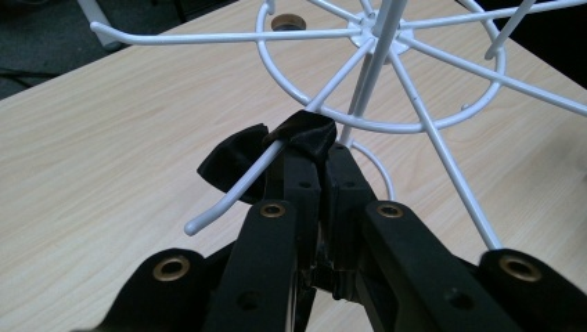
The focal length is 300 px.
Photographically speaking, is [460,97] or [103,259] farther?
[460,97]

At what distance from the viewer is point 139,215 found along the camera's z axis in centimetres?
29.1

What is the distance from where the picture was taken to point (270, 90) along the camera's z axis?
366 mm

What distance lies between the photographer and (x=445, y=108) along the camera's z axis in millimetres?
366

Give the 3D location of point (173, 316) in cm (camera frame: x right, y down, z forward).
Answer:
(-2.0, 2.5, 5.0)

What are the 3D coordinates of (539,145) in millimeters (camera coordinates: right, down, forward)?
(289, -24, 351)

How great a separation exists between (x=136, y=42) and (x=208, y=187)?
0.684ft

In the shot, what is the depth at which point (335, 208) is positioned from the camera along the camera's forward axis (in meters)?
0.08

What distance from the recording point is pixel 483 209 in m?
0.31

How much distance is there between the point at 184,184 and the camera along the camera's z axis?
1.007 ft

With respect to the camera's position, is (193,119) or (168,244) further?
(193,119)

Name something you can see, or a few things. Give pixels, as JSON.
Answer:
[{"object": "white hook", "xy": [231, 201]}, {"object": "black fabric band", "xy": [231, 165]}]

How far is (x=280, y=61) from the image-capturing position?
0.39 meters

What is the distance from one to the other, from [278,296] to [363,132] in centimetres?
31.1

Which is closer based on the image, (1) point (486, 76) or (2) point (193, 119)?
(1) point (486, 76)

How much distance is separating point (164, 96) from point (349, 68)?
0.30 meters

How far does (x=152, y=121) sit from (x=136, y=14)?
125.5 centimetres

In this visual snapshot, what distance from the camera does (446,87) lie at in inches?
14.99
